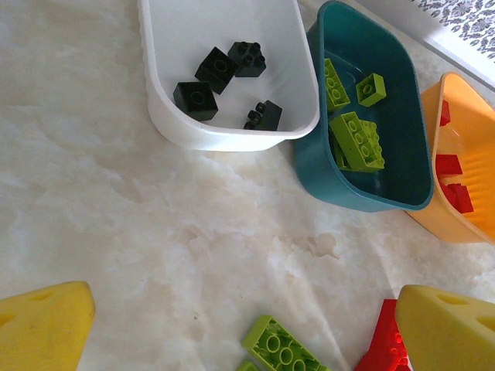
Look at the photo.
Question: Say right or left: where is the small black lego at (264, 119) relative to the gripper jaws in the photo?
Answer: Right.

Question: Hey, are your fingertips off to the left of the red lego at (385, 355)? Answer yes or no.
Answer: Yes.

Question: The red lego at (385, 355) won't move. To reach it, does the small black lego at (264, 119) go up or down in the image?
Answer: Down.

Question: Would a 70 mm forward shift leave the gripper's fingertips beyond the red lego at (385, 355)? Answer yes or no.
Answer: No.

